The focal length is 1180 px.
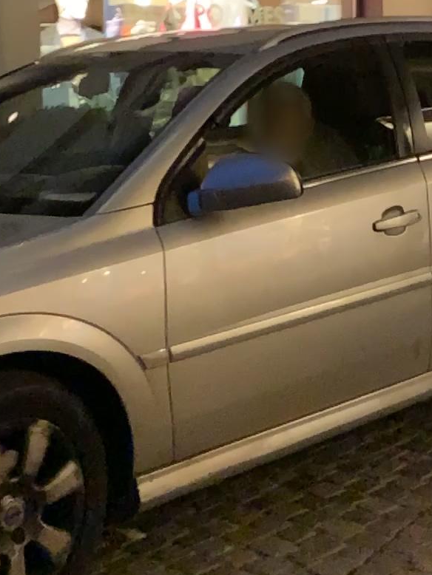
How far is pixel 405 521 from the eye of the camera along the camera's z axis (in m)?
3.36

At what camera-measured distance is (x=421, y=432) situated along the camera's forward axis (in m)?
4.09

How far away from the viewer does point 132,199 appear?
297 centimetres

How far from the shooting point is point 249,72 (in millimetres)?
3303

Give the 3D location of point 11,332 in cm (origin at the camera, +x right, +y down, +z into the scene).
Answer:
(-46, 10, 267)

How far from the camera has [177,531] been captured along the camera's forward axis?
10.9ft

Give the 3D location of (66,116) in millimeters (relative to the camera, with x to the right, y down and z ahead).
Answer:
(-446, -510, 3487)

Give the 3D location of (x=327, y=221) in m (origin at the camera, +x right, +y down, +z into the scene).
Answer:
(0.32, -0.19, 3.33)

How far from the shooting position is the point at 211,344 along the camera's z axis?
3.09 metres

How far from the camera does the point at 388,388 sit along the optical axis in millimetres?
3642

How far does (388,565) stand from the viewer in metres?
3.08

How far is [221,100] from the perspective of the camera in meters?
3.20
